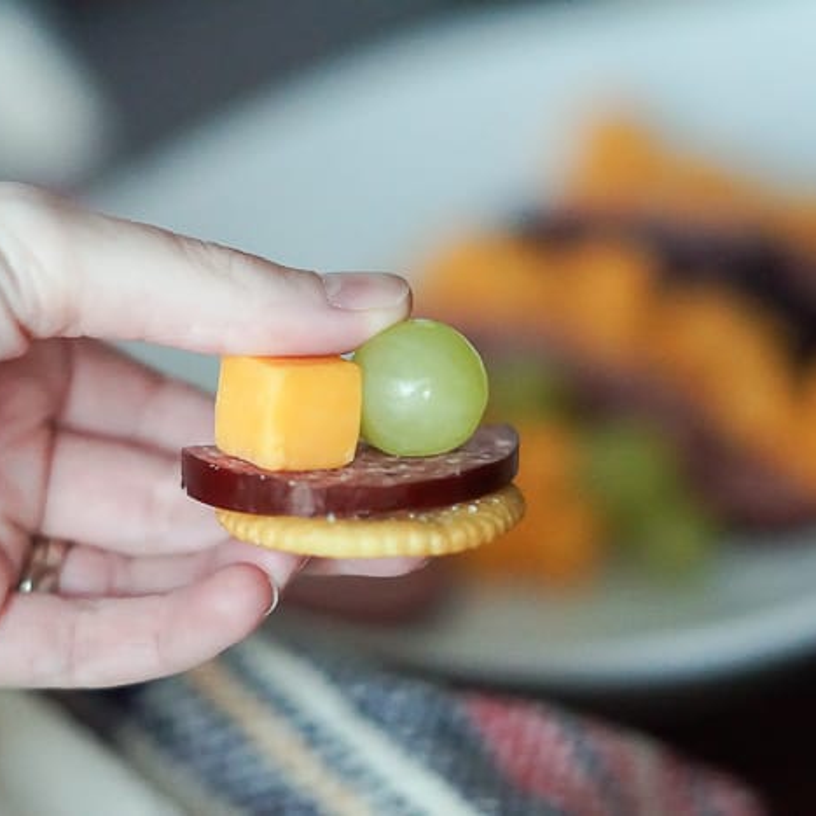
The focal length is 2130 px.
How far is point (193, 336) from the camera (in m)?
0.32
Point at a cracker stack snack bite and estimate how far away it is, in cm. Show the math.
Position in the image: (353, 477)
Endpoints: (182, 456), (518, 446)
Size in the image = √((518 − 182)² + (456 − 446)²) = 336 px
True size ≈ 5.0 cm
Distance from the camera = focal length × true size / size in the image = 2130 × 5.0 / 336 = 31.7 cm
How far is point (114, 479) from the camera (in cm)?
36.7
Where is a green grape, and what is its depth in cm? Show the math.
Position in the image: (420, 388)
Endpoints: (416, 455), (425, 320)
Size in the image = √((425 − 416)² + (455 − 320)²) = 135 px
True size ≈ 2.0 cm
Distance from the camera = focal length × true size / size in the image = 2130 × 2.0 / 135 = 31.6 cm
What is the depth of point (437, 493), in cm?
31.3
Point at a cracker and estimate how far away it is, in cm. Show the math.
Position in the image: (385, 530)
Endpoints: (235, 537), (521, 516)
Size in the image = √((521 − 235)² + (537 − 516)²) = 287 px
True size ≈ 4.1 cm
Distance from the camera = focal length × true size / size in the image = 2130 × 4.1 / 287 = 30.4 cm
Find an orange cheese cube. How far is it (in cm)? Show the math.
Position in the image: (289, 411)
Endpoints: (217, 406), (360, 416)
Size in the image = √((360 − 217)² + (416 − 406)²) = 143 px
True size ≈ 2.1 cm
Distance from the camera = focal length × true size / size in the image = 2130 × 2.1 / 143 = 31.3 cm
